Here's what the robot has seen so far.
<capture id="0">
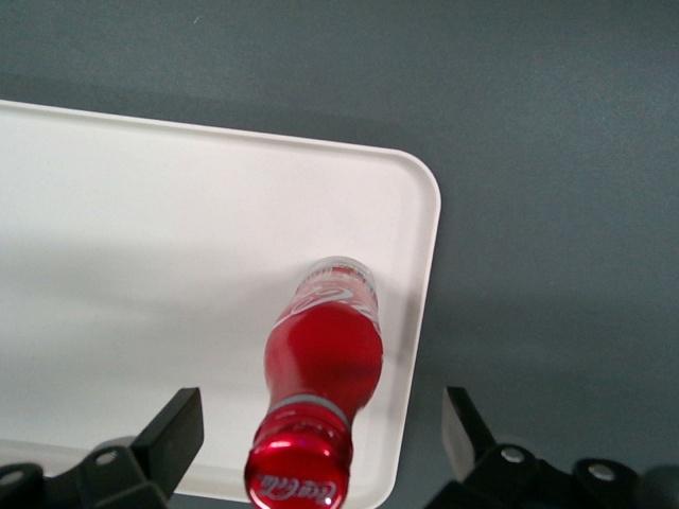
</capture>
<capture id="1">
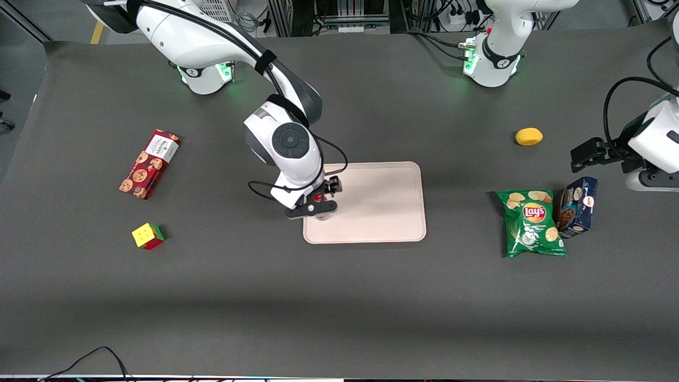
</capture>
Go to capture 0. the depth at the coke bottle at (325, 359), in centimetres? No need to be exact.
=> 15 centimetres
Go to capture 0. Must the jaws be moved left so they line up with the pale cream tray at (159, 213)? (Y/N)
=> Y
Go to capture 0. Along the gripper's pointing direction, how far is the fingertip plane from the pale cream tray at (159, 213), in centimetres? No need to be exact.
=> 14 centimetres
